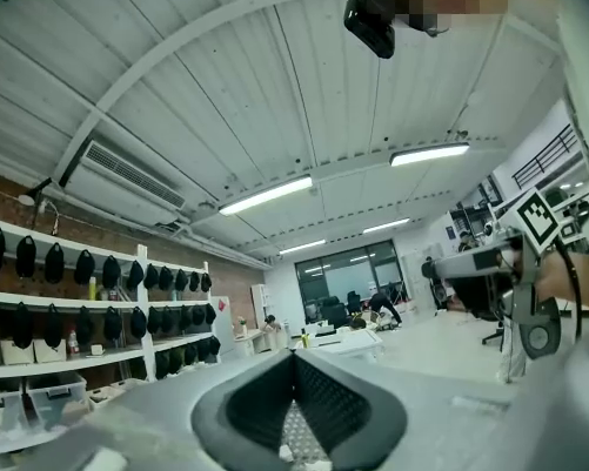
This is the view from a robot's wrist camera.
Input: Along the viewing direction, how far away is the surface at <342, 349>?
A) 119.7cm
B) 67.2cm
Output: A) 119.7cm
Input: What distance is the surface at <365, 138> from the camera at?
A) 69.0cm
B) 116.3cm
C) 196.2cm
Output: C) 196.2cm
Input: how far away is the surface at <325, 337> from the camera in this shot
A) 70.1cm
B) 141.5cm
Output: B) 141.5cm
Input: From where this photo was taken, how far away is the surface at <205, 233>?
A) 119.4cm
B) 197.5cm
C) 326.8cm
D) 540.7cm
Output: C) 326.8cm
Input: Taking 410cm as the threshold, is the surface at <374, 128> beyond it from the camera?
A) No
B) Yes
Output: A) No
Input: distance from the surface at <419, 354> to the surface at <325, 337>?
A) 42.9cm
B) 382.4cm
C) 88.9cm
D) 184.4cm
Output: D) 184.4cm
